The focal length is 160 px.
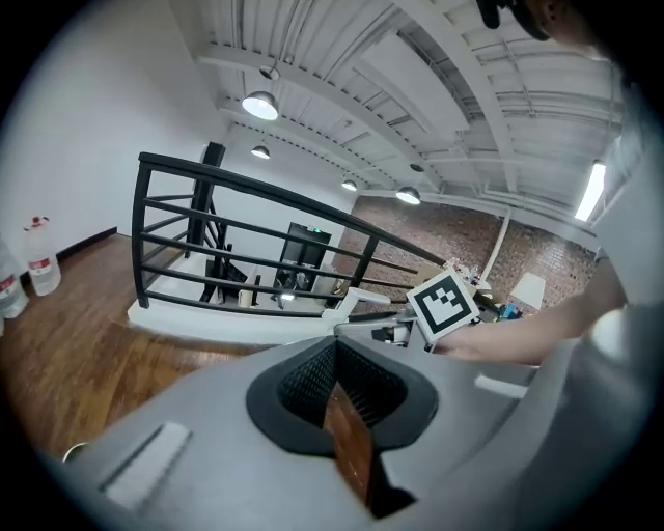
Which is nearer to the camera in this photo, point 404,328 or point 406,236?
point 404,328

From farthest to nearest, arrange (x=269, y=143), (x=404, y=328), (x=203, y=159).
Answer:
(x=269, y=143), (x=203, y=159), (x=404, y=328)

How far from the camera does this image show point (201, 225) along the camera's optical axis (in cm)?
142.2

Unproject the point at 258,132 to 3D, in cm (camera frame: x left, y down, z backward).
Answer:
(259.4, -446.7, -419.9)

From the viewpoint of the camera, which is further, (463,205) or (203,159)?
(463,205)

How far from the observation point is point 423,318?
16.3 cm

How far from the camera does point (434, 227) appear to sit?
3.685m

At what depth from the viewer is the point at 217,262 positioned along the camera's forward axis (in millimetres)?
2873

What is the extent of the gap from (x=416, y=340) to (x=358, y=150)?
5.041 meters

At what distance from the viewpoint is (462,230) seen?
9.990 feet

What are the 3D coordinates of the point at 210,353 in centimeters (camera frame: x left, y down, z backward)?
(74.9, 55.8, -72.2)

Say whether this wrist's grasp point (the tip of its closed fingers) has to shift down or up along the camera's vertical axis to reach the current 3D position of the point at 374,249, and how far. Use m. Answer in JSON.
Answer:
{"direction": "up", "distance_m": 0.142}

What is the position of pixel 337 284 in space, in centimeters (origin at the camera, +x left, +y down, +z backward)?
(-16.1, 102.6, -678.4)

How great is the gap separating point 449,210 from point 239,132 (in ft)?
22.696

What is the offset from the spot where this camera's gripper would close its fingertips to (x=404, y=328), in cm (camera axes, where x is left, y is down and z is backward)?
(-8.4, 3.5, -7.7)

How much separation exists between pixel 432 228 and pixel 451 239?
2.114 ft

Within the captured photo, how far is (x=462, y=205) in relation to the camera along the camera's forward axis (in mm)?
3051

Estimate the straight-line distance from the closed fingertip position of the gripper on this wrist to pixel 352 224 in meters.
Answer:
0.915

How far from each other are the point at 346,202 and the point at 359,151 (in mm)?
2681

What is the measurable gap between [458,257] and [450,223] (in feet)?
2.949

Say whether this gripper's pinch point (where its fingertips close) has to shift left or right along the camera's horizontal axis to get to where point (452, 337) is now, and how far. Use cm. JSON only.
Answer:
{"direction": "right", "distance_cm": 15.0}

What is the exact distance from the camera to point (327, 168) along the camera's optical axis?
18.649 ft

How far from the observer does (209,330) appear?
0.798 metres

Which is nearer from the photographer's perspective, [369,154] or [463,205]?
[463,205]

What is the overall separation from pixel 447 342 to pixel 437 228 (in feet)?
14.374

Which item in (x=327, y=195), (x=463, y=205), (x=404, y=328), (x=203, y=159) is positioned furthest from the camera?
(x=327, y=195)

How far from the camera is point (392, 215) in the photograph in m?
5.029
